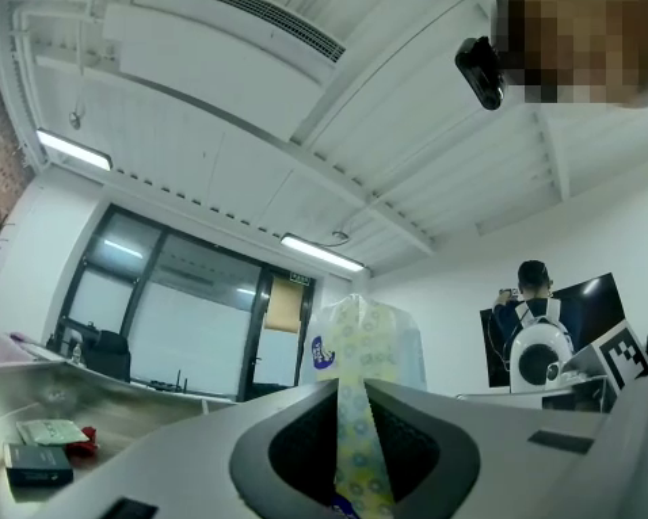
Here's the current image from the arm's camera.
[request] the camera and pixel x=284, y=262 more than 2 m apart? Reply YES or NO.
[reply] YES
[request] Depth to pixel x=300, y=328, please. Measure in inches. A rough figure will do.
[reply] 137 in
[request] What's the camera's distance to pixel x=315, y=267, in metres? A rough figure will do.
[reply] 3.67 m
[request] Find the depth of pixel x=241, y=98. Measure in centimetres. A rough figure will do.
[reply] 120 cm
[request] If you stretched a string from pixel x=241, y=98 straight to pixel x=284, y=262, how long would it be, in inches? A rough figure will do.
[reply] 104 in
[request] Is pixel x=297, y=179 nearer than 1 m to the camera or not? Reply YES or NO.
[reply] NO
